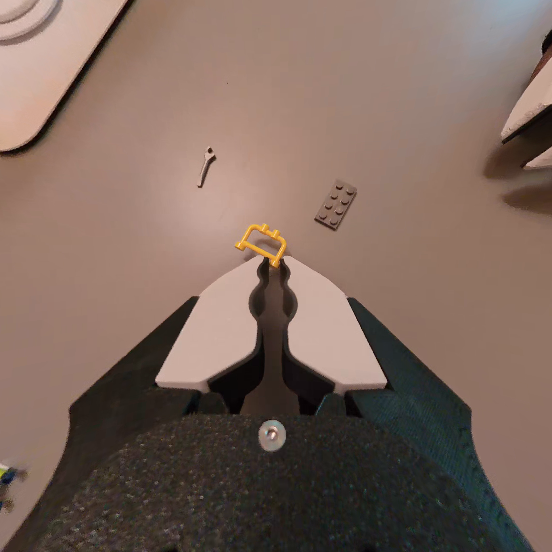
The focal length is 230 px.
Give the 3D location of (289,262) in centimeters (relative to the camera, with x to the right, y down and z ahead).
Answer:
(0.7, -0.7, 11.9)

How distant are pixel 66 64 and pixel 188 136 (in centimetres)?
10.8

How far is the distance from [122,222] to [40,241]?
0.187ft

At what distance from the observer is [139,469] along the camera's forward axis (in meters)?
0.04

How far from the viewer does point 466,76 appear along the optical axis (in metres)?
0.17

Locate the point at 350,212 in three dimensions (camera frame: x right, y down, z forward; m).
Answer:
(0.052, -0.044, 0.160)

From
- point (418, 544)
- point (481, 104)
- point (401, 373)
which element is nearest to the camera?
point (418, 544)

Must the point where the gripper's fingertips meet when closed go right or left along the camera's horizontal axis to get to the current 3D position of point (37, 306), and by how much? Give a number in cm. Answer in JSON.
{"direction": "left", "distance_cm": 15.8}

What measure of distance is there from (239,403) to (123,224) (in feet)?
0.47

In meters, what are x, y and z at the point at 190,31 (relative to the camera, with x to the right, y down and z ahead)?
(-0.066, -0.189, 0.179)

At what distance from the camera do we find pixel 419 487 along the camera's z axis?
0.139 ft

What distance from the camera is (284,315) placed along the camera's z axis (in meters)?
0.15

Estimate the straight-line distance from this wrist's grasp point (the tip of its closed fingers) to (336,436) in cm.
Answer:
10.5

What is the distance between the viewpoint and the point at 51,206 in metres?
0.16

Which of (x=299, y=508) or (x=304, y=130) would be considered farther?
(x=304, y=130)

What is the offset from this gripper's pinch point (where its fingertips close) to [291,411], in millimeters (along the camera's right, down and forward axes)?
(11, 93, 0)

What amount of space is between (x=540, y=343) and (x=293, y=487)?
19.3cm

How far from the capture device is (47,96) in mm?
169

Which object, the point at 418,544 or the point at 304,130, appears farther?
the point at 304,130

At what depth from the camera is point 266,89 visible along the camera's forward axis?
0.17 metres

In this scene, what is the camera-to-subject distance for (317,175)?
16.3cm

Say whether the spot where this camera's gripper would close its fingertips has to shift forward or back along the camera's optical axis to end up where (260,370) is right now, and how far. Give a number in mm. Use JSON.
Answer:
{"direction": "back", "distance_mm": 70}

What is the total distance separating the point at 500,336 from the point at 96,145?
30.5cm

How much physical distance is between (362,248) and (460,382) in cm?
10.2

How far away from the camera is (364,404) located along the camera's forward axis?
59 millimetres

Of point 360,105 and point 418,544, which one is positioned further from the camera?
point 360,105

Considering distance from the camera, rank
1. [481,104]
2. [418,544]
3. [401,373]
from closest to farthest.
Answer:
[418,544] < [401,373] < [481,104]
